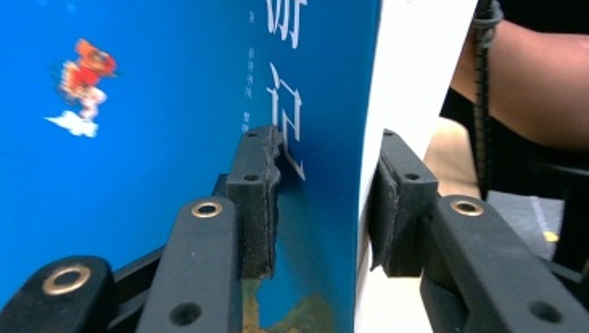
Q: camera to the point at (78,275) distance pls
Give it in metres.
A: Roughly 0.059 metres.
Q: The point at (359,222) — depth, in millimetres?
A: I'd say 87 millimetres.
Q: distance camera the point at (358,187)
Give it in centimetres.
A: The point at (358,187) sits about 8.3 centimetres away.
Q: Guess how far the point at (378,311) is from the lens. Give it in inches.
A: Roughly 8.7 inches from the viewpoint.
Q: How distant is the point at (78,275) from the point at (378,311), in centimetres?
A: About 19.9 centimetres.
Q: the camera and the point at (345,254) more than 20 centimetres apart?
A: No
